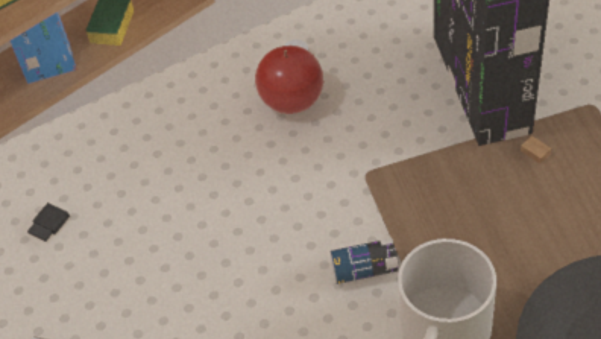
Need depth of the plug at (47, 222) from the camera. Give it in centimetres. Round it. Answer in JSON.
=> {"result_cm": 116}
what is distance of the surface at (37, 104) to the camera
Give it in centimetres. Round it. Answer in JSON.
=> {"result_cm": 210}
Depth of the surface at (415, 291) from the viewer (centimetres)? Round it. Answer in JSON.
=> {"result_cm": 107}
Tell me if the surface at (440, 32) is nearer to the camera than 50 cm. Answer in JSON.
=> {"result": false}
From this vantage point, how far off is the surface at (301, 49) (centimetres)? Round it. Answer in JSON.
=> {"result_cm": 121}
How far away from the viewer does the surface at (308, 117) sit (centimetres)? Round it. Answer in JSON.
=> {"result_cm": 123}
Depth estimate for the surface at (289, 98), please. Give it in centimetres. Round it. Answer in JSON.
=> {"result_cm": 119}
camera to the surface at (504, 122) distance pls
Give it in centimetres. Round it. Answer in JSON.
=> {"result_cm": 116}
